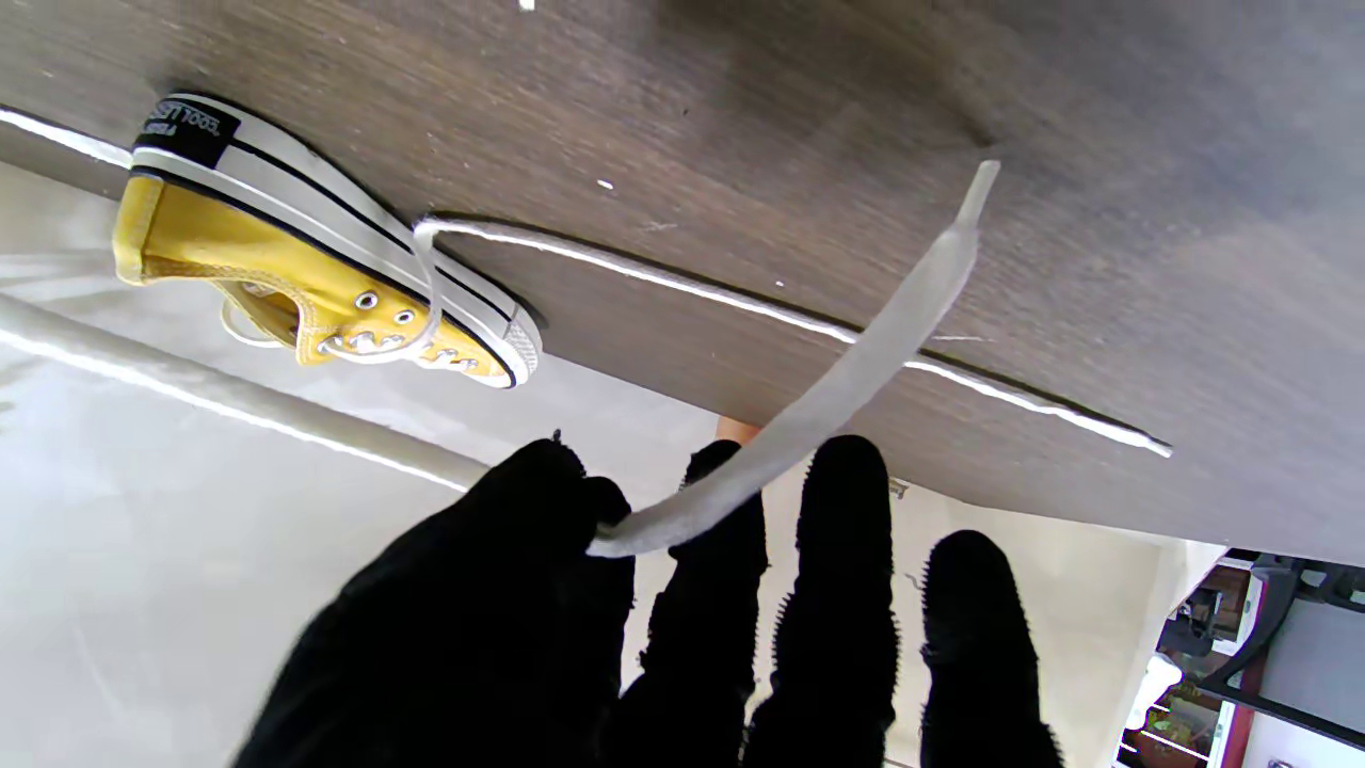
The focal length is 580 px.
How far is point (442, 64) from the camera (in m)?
0.133
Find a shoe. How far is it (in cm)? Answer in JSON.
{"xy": [249, 217], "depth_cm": 18.5}
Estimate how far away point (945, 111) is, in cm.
9.8
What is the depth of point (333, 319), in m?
0.230
